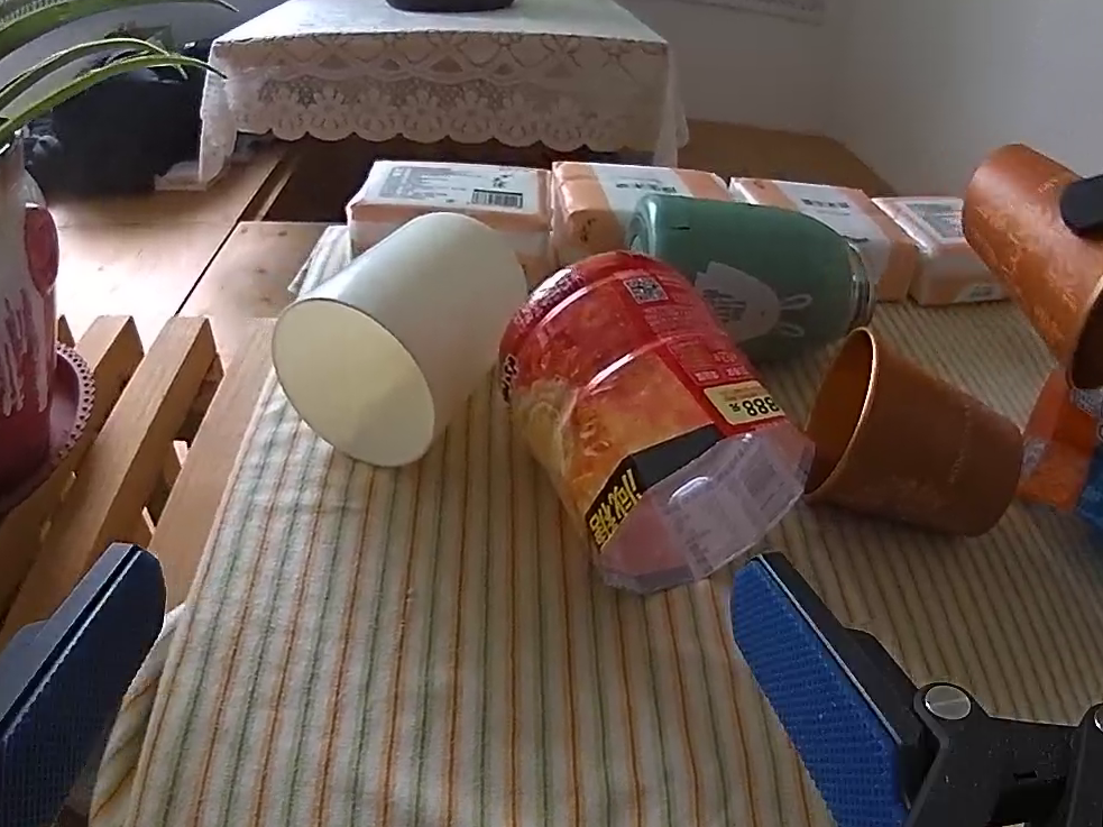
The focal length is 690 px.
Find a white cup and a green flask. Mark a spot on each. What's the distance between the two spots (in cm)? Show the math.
White cup: at (386, 348), depth ≈ 23.7 cm
Green flask: at (784, 283), depth ≈ 28.9 cm
Gap in the image plane ≈ 17.7 cm
Depth gap = 28.9 − 23.7 = 5.2 cm
Straight-line distance = √(gap in the image plane² + depth gap²) = √(17.7² + 5.2²) = 18.4 cm
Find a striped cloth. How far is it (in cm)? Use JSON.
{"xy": [411, 769], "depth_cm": 17.4}
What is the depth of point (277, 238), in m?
1.090
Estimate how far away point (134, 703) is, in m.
0.185
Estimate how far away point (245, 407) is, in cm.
32.5
